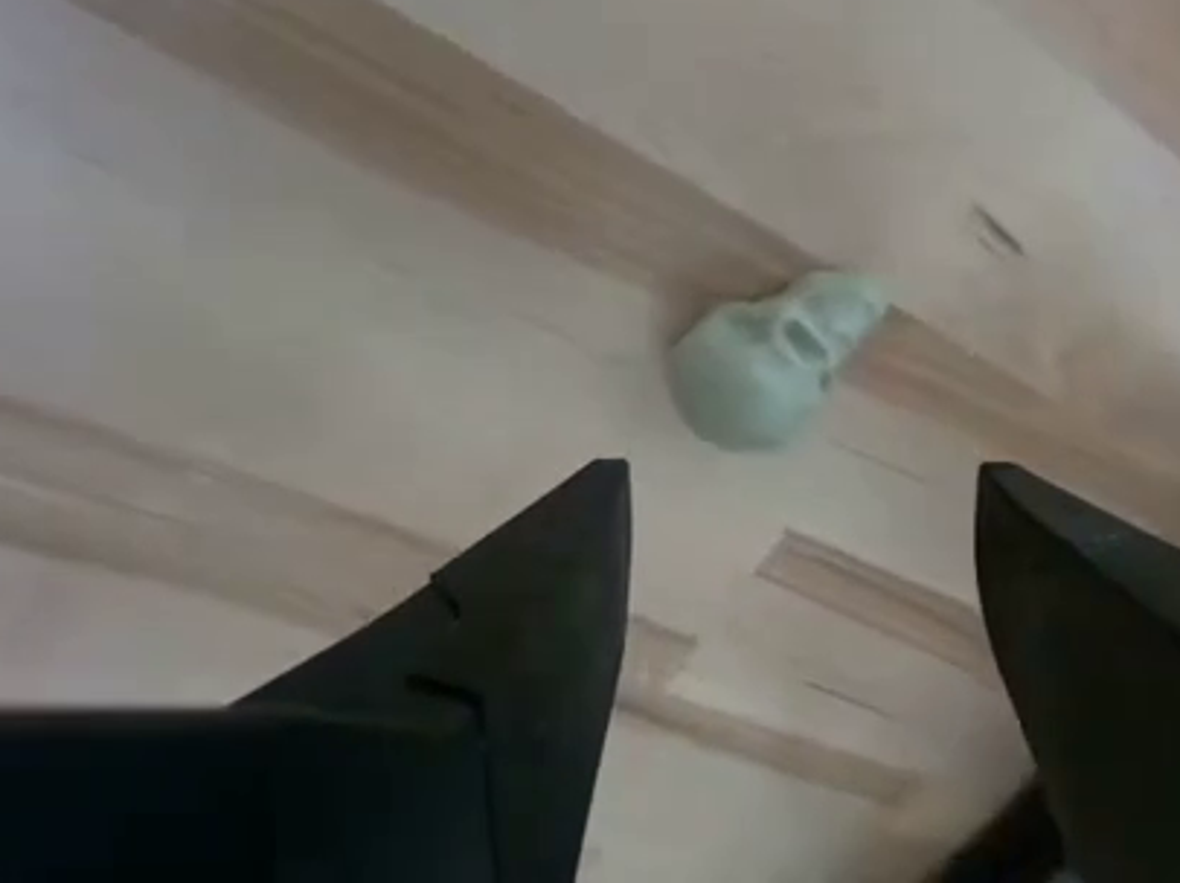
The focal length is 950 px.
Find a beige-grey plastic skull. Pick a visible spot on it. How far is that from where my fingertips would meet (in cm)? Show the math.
Where the fingertips would meet: at (826, 515), depth ≈ 10.9 cm
Beige-grey plastic skull: at (762, 350), depth ≈ 14.4 cm
Ahead = object depth − fingertip depth = 14.4 − 10.9 = 3.5 cm
Right of the fingertips ≈ -0.6 cm
Down from the fingertips ≈ -1.9 cm
Distance = √(ahead² + right² + down²) = √(3.5² + (-0.6)² + (-1.9)²) = 4.0 cm
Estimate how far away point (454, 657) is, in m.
0.063
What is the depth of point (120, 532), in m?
0.143
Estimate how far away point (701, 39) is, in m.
0.127
